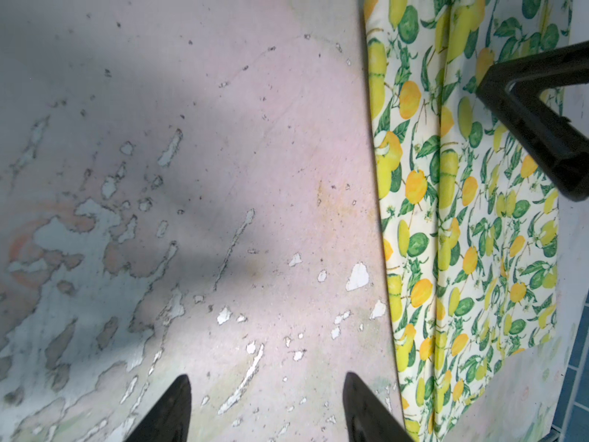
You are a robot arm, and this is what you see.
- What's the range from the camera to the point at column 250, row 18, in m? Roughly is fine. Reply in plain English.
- The distance from the camera to the point at column 250, row 18 is 0.11 m.
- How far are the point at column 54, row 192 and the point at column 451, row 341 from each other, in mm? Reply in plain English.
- Straight-line distance, the point at column 54, row 192 to the point at column 451, row 341: 301 mm.
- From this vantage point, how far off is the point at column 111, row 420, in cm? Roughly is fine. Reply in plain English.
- Seen from the camera, the point at column 111, row 420 lies at a depth of 10 cm.
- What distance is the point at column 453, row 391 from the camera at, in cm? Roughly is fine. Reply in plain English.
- The point at column 453, row 391 sits 26 cm from the camera.
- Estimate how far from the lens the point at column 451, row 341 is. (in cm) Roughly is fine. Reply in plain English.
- The distance from the camera to the point at column 451, row 341 is 24 cm.
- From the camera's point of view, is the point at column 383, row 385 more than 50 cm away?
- No.
